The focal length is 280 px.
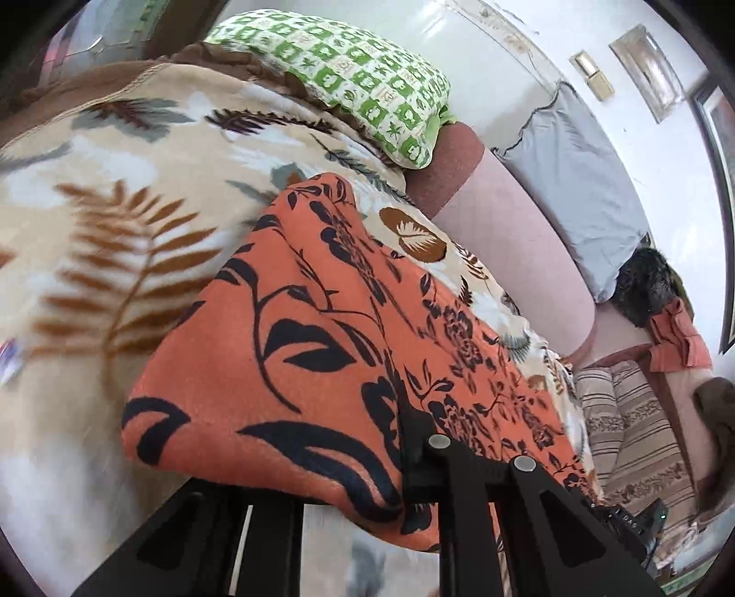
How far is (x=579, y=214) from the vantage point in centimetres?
58.7

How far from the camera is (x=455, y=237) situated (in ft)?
1.85

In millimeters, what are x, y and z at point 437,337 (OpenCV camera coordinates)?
(55, 16, 211)

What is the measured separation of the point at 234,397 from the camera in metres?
0.06

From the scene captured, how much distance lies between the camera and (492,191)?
519 millimetres

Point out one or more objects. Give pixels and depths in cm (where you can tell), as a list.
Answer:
- pink bolster [510, 229]: 54.9 cm
- green-and-white patterned pillow [349, 78]: 33.7 cm
- striped cushion [639, 441]
- grey pillow [579, 183]: 54.5 cm
- cream leaf-patterned blanket [115, 220]

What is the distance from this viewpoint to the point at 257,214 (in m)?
0.21

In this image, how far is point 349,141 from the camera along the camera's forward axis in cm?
38.9

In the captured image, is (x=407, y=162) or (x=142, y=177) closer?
(x=142, y=177)

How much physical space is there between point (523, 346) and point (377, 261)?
423 mm

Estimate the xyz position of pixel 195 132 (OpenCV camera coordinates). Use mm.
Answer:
(-183, -197, 212)

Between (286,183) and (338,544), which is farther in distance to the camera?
(286,183)

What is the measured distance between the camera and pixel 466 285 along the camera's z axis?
0.44 m

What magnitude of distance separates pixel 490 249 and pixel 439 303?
0.41 meters

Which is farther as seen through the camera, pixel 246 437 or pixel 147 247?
pixel 147 247

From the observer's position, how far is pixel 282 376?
7.4cm

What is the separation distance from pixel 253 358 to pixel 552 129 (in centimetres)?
82.8

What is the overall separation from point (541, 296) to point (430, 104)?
52.0 centimetres
